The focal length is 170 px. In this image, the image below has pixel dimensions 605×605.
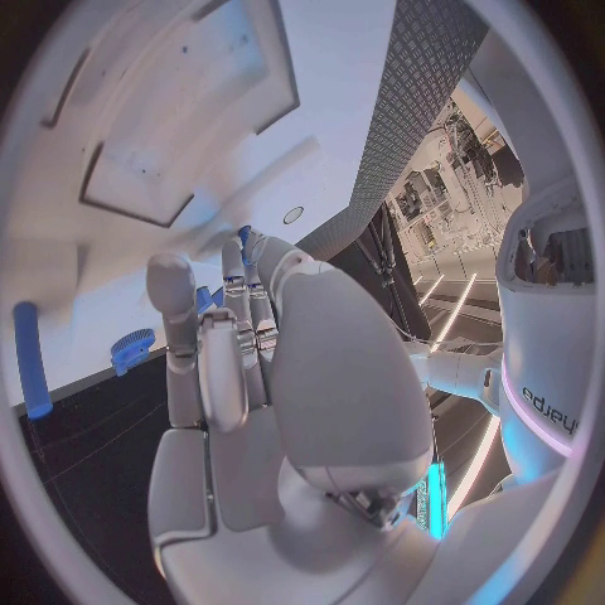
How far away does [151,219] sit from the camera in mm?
48

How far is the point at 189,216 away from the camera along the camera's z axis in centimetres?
8.0

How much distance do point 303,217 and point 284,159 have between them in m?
0.093

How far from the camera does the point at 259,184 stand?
0.306ft

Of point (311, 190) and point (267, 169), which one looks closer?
point (267, 169)

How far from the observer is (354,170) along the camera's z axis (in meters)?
0.150

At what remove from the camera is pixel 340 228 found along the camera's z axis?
0.335 meters

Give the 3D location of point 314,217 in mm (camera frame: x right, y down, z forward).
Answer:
(22, -83, 200)

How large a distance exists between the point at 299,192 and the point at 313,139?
0.045 meters

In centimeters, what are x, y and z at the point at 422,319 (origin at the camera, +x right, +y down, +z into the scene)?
(114.4, 12.8, 129.5)

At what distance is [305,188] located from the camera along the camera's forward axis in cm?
13.1

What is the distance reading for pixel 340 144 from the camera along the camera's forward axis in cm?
10.3

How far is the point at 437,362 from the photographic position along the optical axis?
36.0 cm

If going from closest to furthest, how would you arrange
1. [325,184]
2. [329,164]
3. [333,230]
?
[329,164] → [325,184] → [333,230]

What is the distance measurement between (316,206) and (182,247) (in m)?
0.139

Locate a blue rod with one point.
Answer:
(30, 361)

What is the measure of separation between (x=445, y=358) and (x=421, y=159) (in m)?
2.377
